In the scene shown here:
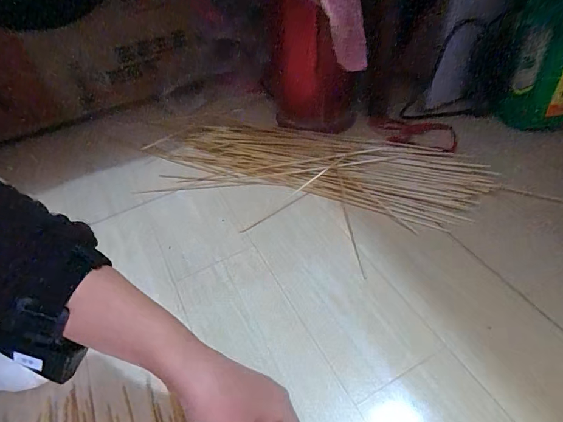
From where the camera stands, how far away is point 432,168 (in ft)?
1.83

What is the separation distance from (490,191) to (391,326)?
0.27 meters

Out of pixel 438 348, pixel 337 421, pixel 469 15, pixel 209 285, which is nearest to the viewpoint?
pixel 337 421

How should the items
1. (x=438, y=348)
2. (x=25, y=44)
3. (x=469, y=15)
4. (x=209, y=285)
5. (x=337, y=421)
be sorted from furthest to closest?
(x=25, y=44) > (x=469, y=15) > (x=209, y=285) > (x=438, y=348) > (x=337, y=421)

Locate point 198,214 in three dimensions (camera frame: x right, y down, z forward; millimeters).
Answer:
(-127, 6, 558)

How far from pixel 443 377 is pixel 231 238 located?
308 millimetres

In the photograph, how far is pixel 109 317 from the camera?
0.27 metres

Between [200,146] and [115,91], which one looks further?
[115,91]

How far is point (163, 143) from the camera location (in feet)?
2.17

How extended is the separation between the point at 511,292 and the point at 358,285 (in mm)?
178

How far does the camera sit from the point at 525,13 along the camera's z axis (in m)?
0.58

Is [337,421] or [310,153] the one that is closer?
[337,421]

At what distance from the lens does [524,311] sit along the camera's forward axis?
41.5cm

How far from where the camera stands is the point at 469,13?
0.58m

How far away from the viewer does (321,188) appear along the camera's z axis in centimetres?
57.0

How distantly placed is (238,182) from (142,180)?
16.4cm

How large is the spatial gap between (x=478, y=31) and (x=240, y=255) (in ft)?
1.76

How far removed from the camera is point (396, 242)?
1.618ft

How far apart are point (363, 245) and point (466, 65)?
41.1 centimetres

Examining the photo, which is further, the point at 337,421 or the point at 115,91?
the point at 115,91

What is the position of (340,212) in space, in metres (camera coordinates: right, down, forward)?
(0.087, 0.002, 0.536)

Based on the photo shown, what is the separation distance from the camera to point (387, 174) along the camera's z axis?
0.56 m

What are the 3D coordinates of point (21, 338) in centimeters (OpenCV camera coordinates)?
(-20.6, 10.1, 28.9)
